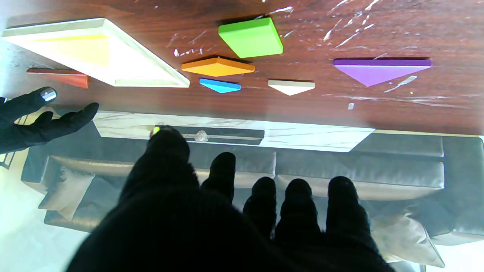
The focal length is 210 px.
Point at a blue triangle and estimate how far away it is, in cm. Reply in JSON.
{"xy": [222, 87], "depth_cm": 33.0}
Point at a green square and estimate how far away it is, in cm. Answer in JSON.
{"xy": [251, 37], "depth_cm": 18.6}
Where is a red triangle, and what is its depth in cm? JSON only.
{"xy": [49, 73], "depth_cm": 33.9}
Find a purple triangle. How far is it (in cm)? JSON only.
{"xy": [372, 71], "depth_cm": 23.5}
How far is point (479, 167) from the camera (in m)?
0.531
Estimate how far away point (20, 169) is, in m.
0.804
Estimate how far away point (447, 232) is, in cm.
52.0
